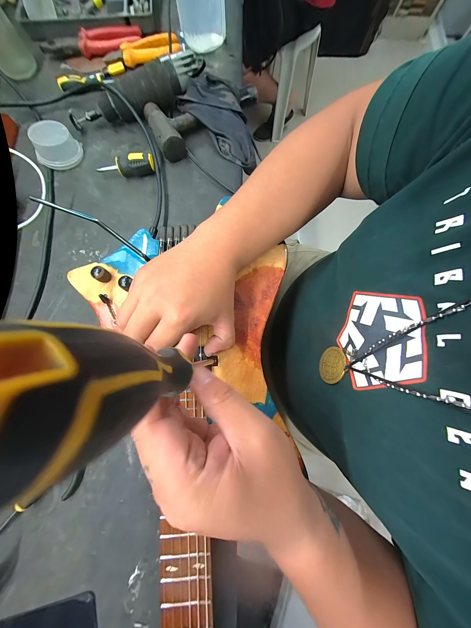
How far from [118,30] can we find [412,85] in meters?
0.61

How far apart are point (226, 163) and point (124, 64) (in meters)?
0.32

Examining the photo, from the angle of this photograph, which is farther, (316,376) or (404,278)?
(316,376)

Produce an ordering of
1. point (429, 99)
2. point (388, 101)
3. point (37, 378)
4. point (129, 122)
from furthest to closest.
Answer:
point (129, 122)
point (388, 101)
point (429, 99)
point (37, 378)

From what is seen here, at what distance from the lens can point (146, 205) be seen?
362 millimetres

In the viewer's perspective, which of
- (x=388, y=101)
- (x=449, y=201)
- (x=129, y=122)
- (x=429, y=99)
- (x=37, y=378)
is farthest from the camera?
(x=129, y=122)

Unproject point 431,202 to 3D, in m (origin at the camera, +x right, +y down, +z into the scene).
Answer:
(0.162, -0.092, 0.175)

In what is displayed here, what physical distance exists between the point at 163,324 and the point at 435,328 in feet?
0.73

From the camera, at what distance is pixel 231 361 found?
0.883 feet

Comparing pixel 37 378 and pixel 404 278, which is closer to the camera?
pixel 37 378

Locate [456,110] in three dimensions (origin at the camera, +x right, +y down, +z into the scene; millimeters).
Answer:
(183, -169, 176)

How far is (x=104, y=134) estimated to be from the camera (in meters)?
0.40

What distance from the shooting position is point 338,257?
275 mm

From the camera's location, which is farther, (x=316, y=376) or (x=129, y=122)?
(x=129, y=122)

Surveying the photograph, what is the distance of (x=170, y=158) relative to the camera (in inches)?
14.72

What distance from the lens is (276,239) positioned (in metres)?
0.27

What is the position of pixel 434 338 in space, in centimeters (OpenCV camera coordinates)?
(14.6, 1.8, 15.6)

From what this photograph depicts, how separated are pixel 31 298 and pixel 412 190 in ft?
1.64

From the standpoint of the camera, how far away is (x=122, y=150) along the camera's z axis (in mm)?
396

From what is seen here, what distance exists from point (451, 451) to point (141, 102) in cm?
60.3

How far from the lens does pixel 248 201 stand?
0.790 ft

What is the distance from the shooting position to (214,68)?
1.449 ft

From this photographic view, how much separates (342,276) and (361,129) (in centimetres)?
16.5
